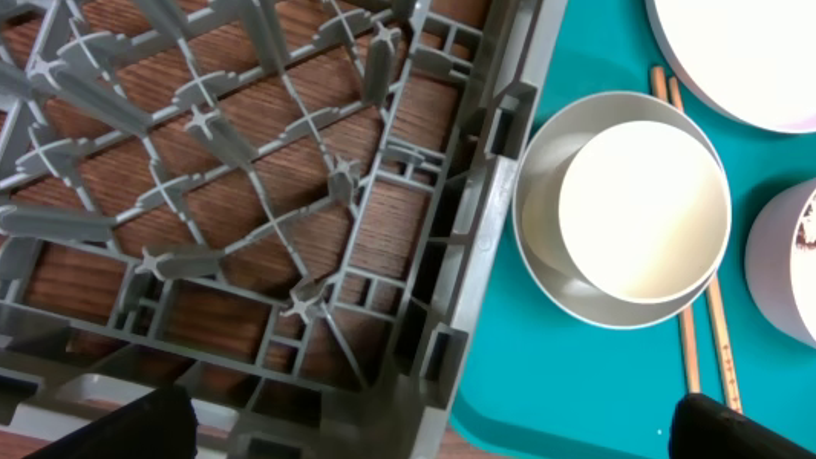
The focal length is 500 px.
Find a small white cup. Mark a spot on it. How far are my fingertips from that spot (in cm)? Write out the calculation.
Where the fingertips would meet: pixel (430, 413), depth ≈ 9.5 cm
Small white cup: pixel (628, 210), depth ≈ 20.8 cm
Ahead = object depth − fingertip depth = 20.8 − 9.5 = 11.3 cm
Right of the fingertips ≈ 8.2 cm
Down from the fingertips ≈ -4.5 cm
Total distance = √(ahead² + right² + down²) = √(11.3² + 8.2² + (-4.5)²) = 14.7 cm
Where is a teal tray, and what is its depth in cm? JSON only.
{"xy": [571, 390], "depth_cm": 29.2}
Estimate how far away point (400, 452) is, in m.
0.183
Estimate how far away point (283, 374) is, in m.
0.248
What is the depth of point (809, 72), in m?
0.319
